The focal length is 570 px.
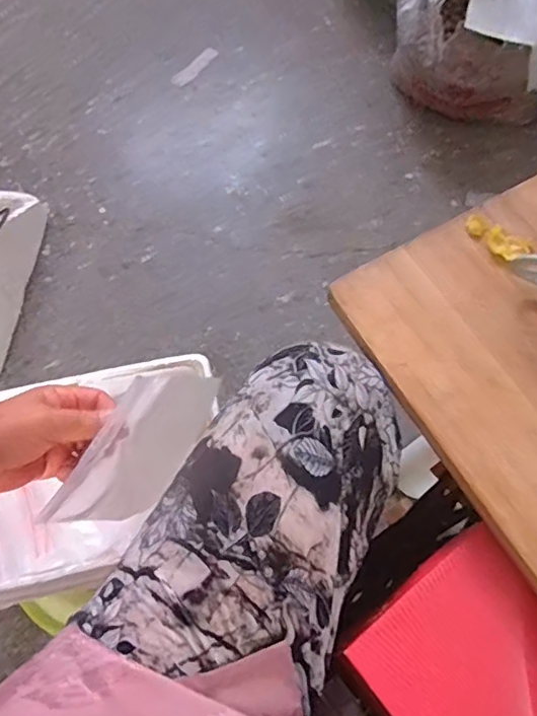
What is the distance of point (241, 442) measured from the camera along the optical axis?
1.382 ft

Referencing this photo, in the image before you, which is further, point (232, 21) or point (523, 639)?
point (232, 21)

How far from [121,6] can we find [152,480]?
4.180 ft

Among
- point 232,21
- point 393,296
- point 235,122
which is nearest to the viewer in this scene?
point 393,296

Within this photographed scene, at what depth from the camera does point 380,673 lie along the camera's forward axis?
16.69 inches

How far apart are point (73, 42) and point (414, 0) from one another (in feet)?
2.431

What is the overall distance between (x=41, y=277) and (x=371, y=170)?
66.5 cm

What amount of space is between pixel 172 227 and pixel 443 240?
64.6 cm

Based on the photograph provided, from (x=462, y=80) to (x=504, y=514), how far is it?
932 millimetres

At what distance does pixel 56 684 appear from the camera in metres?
0.377

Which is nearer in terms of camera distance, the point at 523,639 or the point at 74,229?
the point at 523,639

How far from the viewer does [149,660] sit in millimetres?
372

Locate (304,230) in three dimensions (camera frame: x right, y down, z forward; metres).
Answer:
(0.067, -0.235, 1.059)

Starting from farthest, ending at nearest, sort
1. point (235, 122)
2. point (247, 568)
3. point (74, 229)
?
point (235, 122), point (74, 229), point (247, 568)

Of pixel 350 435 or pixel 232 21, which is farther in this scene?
pixel 232 21

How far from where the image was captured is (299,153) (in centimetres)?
116.6

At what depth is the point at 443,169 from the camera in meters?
1.150

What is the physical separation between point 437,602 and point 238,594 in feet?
0.543

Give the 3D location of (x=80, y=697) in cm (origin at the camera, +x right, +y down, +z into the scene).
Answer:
(-12.2, 22.0, 36.0)

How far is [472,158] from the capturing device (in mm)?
1155

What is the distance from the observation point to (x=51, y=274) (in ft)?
3.348

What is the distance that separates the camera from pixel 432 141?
1.184 meters

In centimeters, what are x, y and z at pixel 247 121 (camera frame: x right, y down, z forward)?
(-4.2, -48.9, 119.3)
